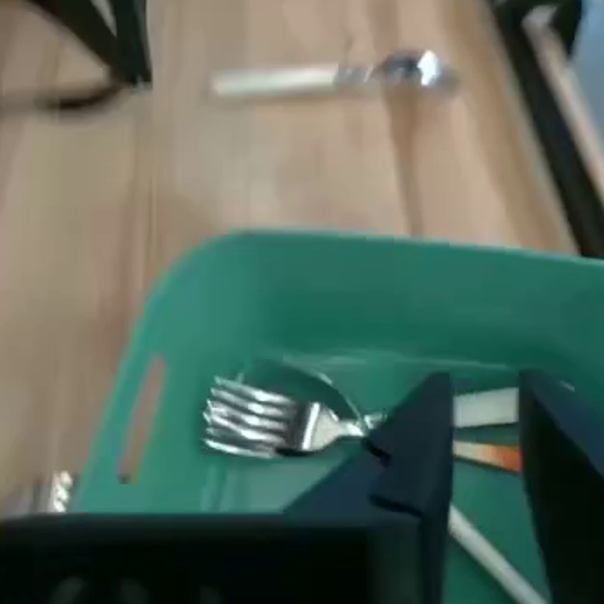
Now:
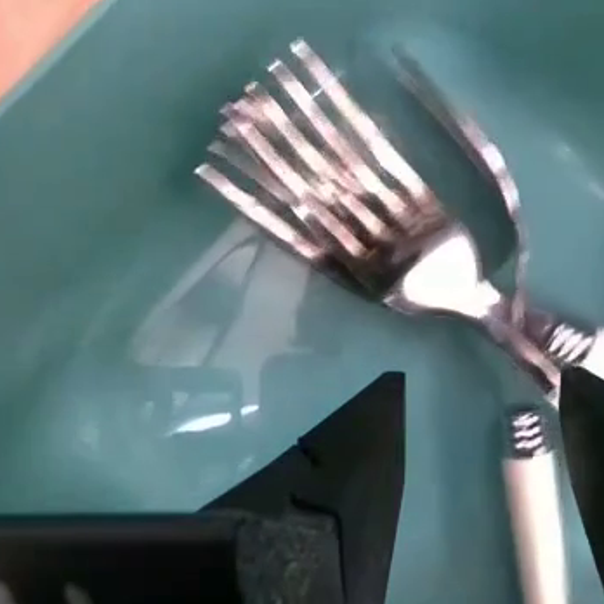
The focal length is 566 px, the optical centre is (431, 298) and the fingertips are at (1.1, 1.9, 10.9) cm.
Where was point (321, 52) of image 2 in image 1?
[228, 377]
